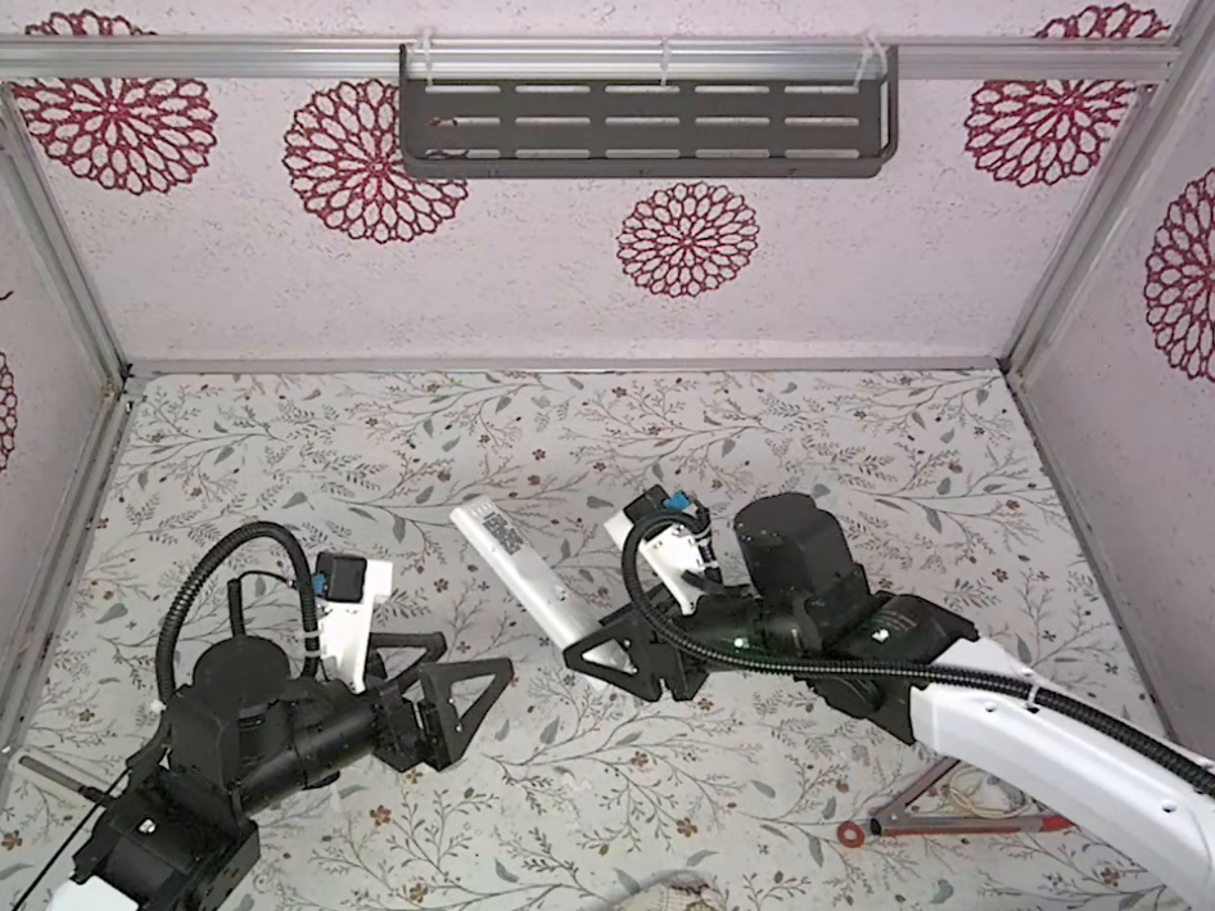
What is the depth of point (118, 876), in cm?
53.6
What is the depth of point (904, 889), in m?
0.833
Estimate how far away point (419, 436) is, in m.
1.172
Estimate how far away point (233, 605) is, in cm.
68.5
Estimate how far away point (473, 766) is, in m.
0.904
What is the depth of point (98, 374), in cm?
125.1
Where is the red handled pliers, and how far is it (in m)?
(894, 819), 0.855 m
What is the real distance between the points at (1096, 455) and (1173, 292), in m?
0.204
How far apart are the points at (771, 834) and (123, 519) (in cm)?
76.2
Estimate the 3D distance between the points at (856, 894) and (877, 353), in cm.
71.0
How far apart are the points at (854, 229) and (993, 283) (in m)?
0.208
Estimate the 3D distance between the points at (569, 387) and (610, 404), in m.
0.060
